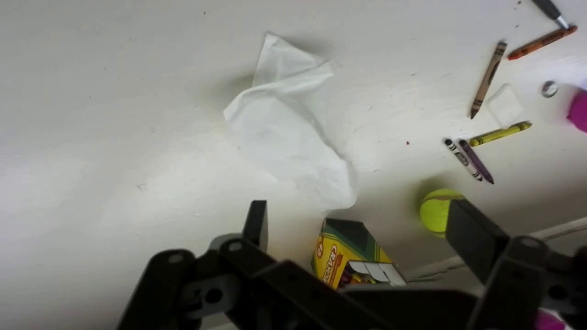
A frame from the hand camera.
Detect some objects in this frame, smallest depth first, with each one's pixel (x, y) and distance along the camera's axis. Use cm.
- white tissue: [274, 122]; 33.4 cm
- yellow crayon box: [346, 252]; 36.9 cm
- brown crayon: [498, 53]; 39.2 cm
- brown crayon: [546, 40]; 39.8 cm
- purple crayon: [449, 143]; 42.7 cm
- purple crayon: [464, 145]; 43.2 cm
- yellow crayon: [497, 134]; 43.6 cm

